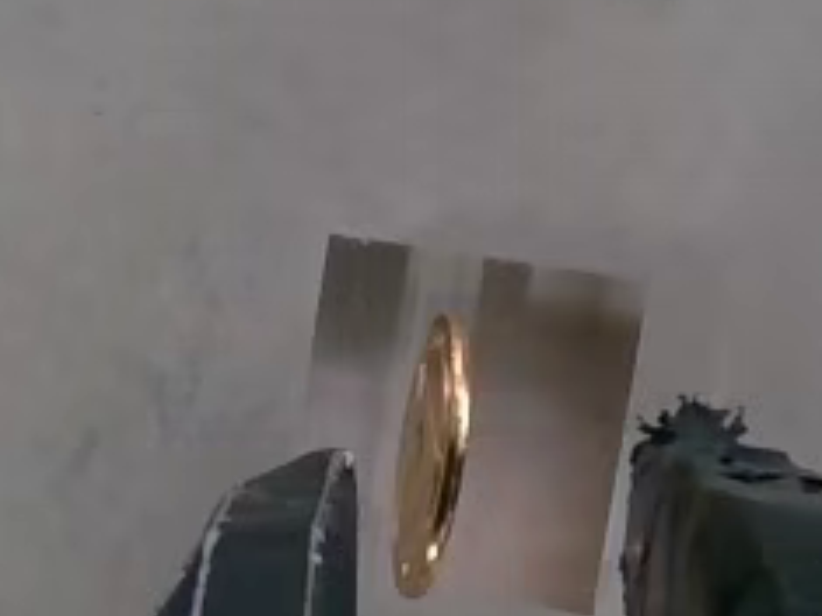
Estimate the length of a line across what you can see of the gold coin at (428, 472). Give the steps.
True size ≈ 2.6 cm
Endpoints: (410, 596), (452, 319)
Apparent size = √((452 - 410)² + (596 - 319)²) = 280 px
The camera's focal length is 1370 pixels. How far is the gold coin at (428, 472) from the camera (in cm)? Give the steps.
Depth = focal length × true size / apparent size = 1370 × 2.6 / 280 = 12.7 cm
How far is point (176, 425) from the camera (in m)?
0.136
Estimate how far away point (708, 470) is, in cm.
8.8
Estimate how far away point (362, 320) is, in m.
0.132
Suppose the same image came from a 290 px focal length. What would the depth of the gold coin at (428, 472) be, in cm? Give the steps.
Depth = focal length × true size / apparent size = 290 × 2.6 / 280 = 2.7 cm
